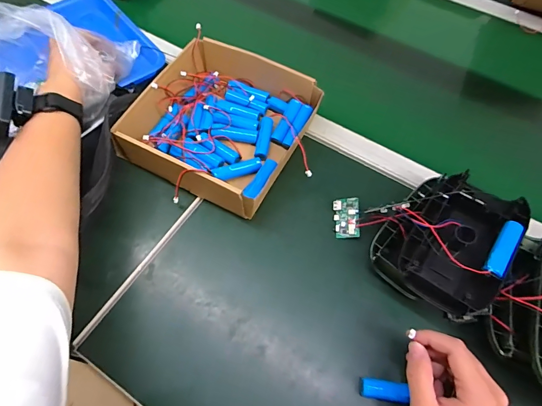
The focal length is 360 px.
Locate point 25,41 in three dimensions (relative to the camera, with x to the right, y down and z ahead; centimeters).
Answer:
(-36.2, -23.8, 52.5)

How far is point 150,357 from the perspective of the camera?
38.9 centimetres

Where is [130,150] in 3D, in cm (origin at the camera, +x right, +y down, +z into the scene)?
(-19.2, -7.2, 48.7)

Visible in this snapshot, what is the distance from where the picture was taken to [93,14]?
64.1 centimetres

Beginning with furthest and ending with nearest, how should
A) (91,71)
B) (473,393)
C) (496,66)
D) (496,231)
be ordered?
(496,66), (91,71), (496,231), (473,393)

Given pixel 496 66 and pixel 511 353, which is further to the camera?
pixel 496 66

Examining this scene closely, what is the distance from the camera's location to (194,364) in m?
0.389

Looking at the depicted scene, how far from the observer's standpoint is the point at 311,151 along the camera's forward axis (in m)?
0.525

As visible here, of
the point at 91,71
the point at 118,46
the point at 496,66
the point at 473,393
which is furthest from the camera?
the point at 496,66

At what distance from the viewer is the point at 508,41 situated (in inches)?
32.29

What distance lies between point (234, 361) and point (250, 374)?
0.072 ft

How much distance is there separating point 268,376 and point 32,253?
0.260 m

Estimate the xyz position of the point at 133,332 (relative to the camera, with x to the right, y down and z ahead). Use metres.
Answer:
(-0.154, 0.145, 0.399)

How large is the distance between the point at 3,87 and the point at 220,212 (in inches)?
10.96

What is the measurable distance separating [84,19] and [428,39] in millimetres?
831

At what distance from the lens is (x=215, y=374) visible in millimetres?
385

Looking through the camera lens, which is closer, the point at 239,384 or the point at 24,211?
the point at 24,211

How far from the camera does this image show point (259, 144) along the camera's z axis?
0.499 meters

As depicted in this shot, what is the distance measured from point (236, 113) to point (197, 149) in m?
0.079

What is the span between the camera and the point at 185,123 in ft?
1.681

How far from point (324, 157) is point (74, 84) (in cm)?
34.0

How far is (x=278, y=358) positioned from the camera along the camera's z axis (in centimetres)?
39.2

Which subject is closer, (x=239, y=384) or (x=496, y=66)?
(x=239, y=384)
